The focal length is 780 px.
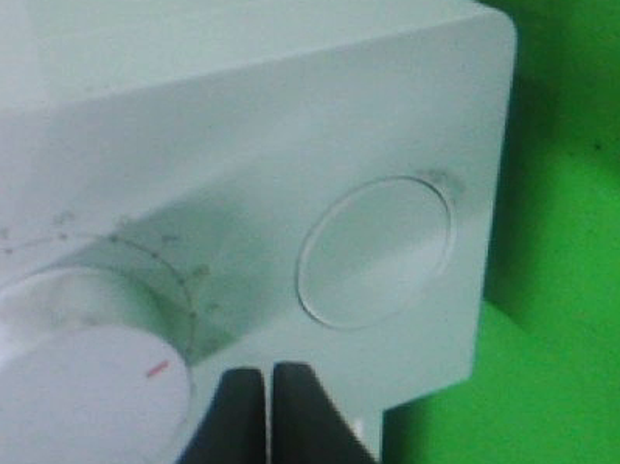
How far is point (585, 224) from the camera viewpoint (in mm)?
167

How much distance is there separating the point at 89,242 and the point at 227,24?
0.166 feet

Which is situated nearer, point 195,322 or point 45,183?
point 45,183

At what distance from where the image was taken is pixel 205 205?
12.8 centimetres

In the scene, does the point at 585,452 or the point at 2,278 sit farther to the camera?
the point at 585,452

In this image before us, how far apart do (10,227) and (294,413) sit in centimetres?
5.2

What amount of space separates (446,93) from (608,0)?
34 millimetres

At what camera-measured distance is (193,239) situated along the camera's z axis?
0.13 meters

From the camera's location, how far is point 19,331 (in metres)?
0.11

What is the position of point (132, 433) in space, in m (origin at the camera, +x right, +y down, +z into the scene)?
(-0.029, 0.033, 0.127)

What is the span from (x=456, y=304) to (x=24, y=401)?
0.09 metres

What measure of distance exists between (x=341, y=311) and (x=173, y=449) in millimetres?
44

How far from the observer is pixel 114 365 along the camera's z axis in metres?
0.12

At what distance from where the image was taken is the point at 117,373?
0.12m

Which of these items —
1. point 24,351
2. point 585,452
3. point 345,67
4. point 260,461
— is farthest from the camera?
point 585,452

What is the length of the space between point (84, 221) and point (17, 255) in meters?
0.01

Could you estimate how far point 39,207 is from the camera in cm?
11.6

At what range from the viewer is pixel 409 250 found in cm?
15.7

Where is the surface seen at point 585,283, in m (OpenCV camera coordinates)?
(0.058, 0.011, 0.172)

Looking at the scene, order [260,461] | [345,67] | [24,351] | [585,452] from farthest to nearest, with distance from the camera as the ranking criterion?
[585,452]
[345,67]
[24,351]
[260,461]

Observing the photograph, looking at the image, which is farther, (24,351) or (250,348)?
(250,348)

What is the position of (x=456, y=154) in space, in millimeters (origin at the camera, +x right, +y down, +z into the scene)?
(28, -15, 151)

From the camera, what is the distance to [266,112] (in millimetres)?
125
